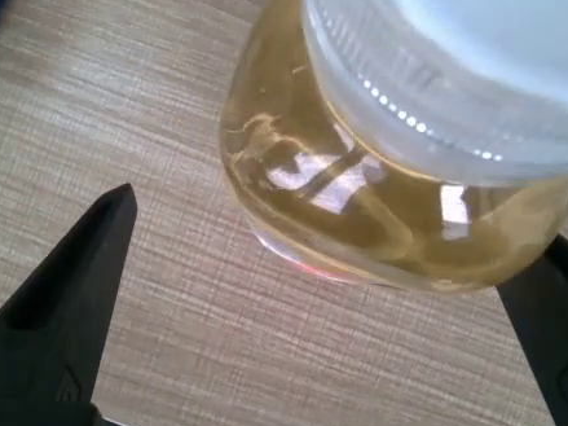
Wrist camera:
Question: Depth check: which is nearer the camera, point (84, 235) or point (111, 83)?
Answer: point (84, 235)

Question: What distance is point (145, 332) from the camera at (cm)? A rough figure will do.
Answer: 20

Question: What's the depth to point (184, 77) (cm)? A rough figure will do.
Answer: 21

